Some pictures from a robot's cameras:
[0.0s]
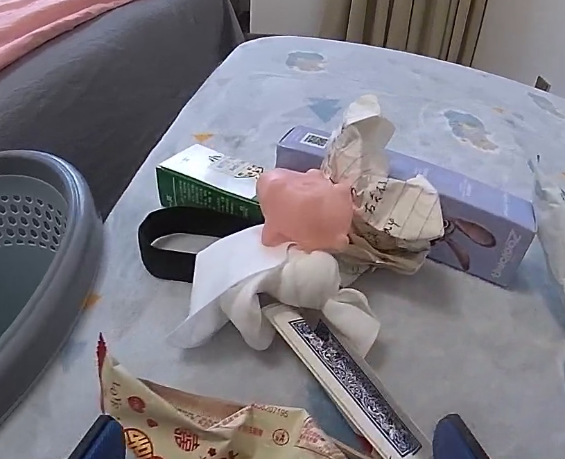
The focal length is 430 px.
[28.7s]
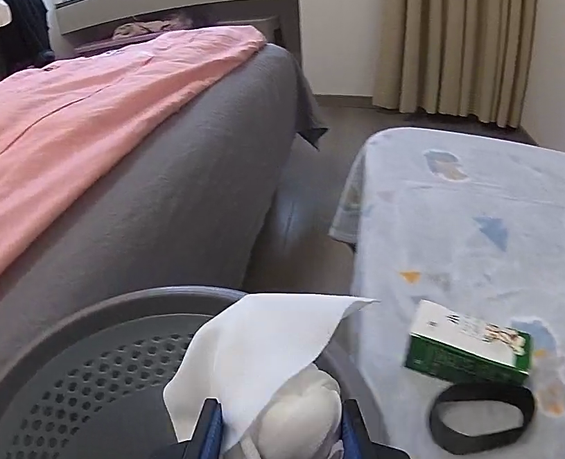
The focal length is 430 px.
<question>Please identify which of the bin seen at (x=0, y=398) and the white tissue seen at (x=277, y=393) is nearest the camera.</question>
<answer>the white tissue</answer>
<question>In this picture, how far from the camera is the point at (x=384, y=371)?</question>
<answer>approx. 25.0 centimetres</answer>
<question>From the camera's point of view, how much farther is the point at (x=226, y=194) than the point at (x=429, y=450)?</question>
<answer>approx. 43.3 centimetres</answer>
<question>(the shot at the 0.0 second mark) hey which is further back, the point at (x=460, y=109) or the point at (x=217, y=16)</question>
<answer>the point at (x=217, y=16)</answer>
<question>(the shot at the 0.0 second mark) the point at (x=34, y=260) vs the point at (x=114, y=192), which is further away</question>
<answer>the point at (x=114, y=192)</answer>
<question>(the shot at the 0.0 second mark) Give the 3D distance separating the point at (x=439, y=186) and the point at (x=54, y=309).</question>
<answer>approx. 20.3 centimetres</answer>
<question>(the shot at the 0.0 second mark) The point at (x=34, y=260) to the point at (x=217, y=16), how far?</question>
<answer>approx. 94.8 centimetres</answer>
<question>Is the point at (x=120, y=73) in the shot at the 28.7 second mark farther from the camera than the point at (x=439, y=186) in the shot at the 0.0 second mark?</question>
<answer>yes</answer>
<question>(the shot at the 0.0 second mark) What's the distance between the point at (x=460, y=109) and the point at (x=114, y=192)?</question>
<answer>approx. 52.2 centimetres</answer>
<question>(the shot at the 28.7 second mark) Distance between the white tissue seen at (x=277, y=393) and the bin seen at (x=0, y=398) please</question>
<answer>approx. 24.1 centimetres</answer>
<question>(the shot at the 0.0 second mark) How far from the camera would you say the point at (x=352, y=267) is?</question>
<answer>approx. 21.2 centimetres</answer>
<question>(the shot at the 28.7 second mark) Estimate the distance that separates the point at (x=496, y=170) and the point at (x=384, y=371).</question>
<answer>approx. 35.8 centimetres</answer>
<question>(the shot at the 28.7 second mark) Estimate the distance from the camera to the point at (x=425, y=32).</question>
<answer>approx. 169.6 centimetres</answer>
